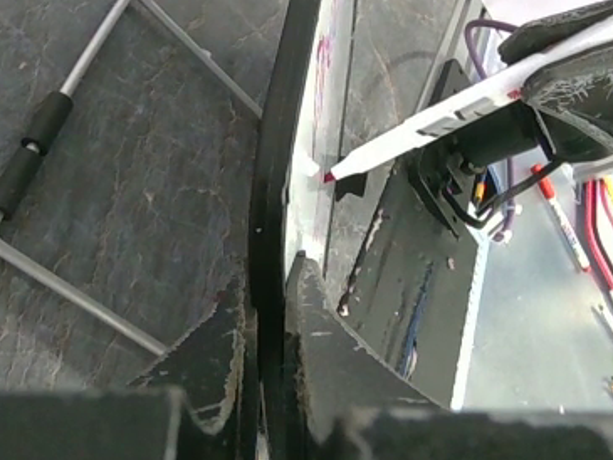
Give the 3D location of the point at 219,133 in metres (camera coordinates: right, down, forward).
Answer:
(-0.044, -0.049, 0.330)

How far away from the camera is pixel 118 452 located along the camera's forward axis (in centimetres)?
3.1

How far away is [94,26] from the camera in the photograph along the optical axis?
0.932 ft

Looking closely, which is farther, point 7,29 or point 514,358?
point 514,358

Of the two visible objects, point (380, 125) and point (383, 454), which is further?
point (380, 125)

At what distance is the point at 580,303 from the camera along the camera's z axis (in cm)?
73.8

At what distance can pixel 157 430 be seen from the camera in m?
0.032

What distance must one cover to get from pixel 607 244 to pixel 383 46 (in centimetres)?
48.5

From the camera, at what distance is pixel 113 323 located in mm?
248

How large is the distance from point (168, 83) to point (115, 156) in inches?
2.26

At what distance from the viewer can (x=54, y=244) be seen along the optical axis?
0.784 ft

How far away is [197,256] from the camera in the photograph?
29.5 cm

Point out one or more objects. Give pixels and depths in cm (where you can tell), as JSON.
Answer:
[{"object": "wire stand", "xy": [26, 156]}, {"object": "marker", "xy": [524, 71], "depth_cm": 19.9}]

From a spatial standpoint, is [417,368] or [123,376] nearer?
[123,376]

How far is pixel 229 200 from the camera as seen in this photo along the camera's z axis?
32.4 centimetres

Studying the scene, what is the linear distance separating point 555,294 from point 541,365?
0.112 m

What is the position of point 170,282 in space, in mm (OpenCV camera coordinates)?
(-58, 22, 278)
